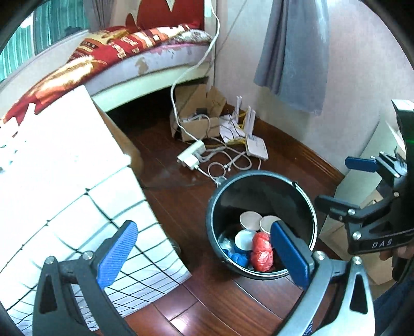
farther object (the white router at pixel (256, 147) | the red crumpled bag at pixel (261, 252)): The white router.
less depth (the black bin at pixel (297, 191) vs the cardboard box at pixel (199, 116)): The black bin.
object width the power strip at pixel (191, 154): 9.2 cm.
